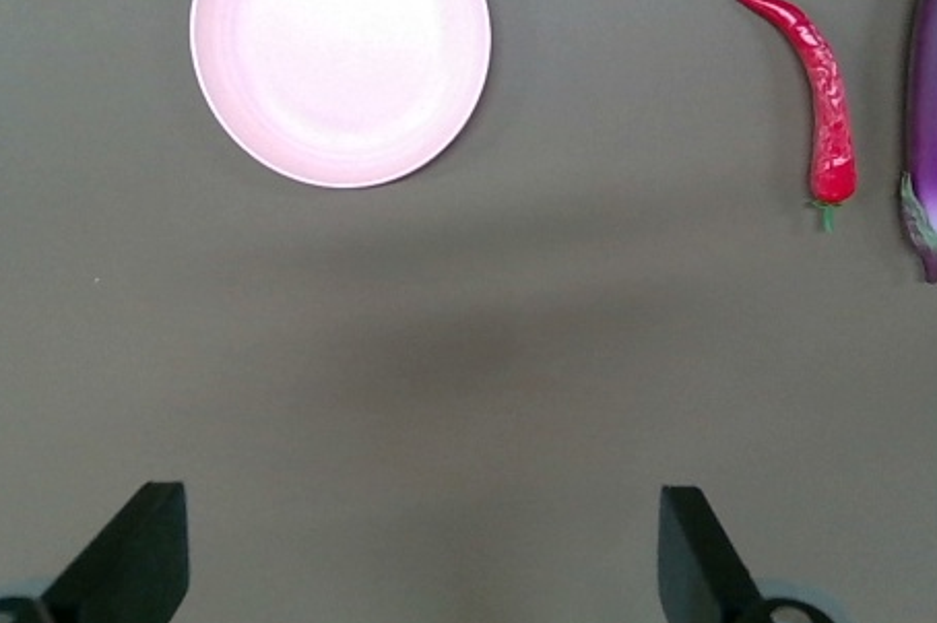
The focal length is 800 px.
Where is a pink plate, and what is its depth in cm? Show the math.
Pixel: (339, 11)
Opposite edges: (192, 34), (490, 34)
Size in pixels = 490 - 192 = 298 px
Physical size: about 19.6 cm
Depth = focal length * physical size / size in pixels = 800 * 19.6 / 298 = 52.6 cm
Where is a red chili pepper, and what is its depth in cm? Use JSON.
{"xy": [830, 155], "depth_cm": 53.7}
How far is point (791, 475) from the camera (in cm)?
60.1
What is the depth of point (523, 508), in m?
0.61
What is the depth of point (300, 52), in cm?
53.9
